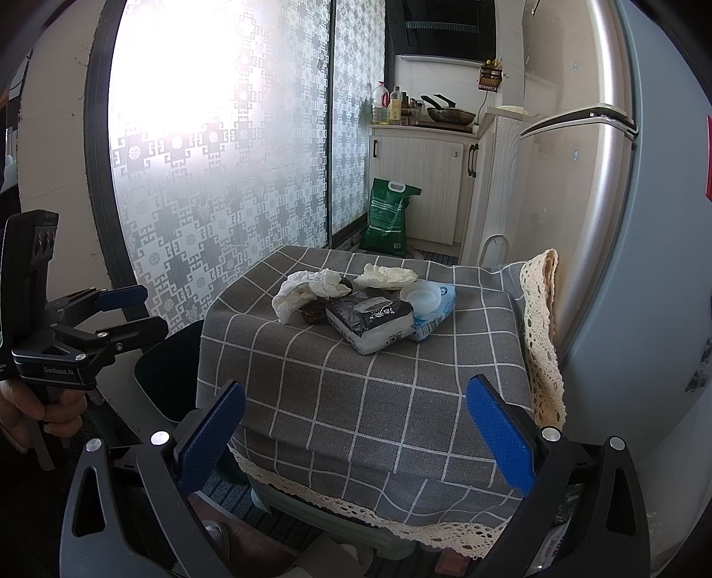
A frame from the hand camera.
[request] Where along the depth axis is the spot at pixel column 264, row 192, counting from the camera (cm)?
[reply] approx. 76.1 cm
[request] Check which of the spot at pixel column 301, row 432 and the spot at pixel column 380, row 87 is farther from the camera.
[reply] the spot at pixel column 380, row 87
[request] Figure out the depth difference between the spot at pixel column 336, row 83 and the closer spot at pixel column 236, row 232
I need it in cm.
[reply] approx. 26.7 cm
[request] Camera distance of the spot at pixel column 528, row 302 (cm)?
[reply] approx. 22.5 cm
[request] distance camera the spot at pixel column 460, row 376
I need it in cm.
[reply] approx. 18.8 cm
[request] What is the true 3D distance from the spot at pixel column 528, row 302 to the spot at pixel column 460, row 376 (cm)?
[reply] approx. 11.1 cm
